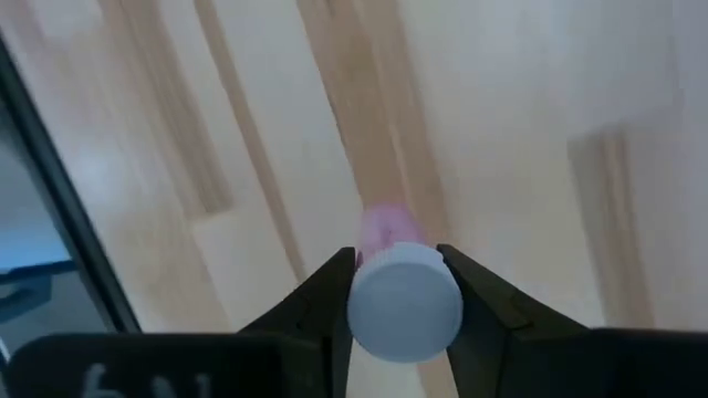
Can you tell how far pixel <27, 90> is from the camera?
1. 3 inches
2. 11 inches
3. 7 inches
4. 4 inches
3
Find the depth of pixel <153, 62>.
1. 6 inches
2. 10 inches
1
How far does the camera sit from pixel <674, 65>?
1. 5 inches
2. 11 inches
1
From where the camera sits, does pixel <208, 19> lie nearer than pixel <613, 27>?
1. Yes
2. No
2
How far do you reckon pixel <474, 320> is from pixel <340, 313>?
1 inch.
Depth reading at pixel <474, 320>?
1. 5 inches
2. 2 inches
3. 3 inches
4. 1 inch
3
Looking at this photo, what's the depth of pixel <340, 313>?
1. 4 inches
2. 3 inches
3. 6 inches
2
